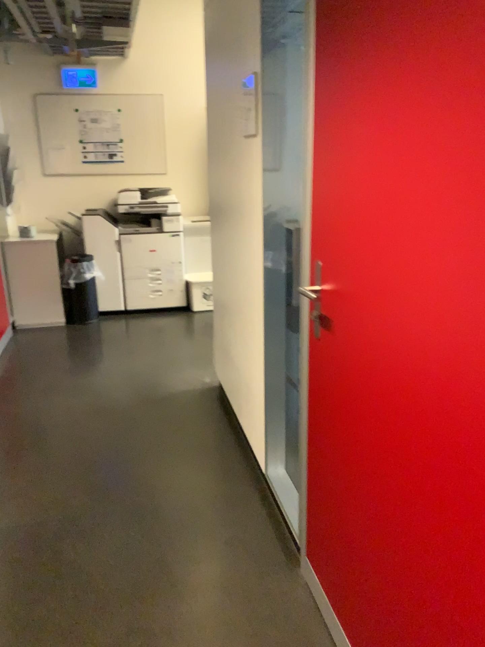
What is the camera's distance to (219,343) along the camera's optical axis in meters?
3.31

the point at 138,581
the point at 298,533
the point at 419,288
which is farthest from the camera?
the point at 298,533

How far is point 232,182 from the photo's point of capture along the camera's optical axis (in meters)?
2.73

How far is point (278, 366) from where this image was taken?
2273 mm

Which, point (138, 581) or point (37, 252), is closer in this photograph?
point (138, 581)

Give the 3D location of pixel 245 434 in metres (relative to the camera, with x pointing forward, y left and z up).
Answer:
(2.71, -0.02, -0.59)

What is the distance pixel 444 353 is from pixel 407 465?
0.30m

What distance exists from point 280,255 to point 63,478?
1.44m

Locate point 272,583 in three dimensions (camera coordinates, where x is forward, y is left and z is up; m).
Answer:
(1.88, -0.11, -0.93)

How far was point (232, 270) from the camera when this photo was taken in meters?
2.84

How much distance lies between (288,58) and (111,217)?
11.1 feet

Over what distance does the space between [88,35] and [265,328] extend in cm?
300

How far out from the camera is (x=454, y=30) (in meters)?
0.84

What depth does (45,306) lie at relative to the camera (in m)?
4.75

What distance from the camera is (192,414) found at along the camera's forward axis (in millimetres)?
3125

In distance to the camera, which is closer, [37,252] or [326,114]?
[326,114]

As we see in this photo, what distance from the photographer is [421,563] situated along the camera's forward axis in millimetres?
1077

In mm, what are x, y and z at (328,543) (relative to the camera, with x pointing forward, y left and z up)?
(1629, -262, -684)

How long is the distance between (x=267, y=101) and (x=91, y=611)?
1.84 metres

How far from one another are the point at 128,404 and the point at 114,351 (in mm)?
1005

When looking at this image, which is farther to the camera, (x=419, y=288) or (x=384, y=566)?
(x=384, y=566)

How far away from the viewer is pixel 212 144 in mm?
2811

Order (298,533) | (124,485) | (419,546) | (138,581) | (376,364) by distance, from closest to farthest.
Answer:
(419,546), (376,364), (138,581), (298,533), (124,485)
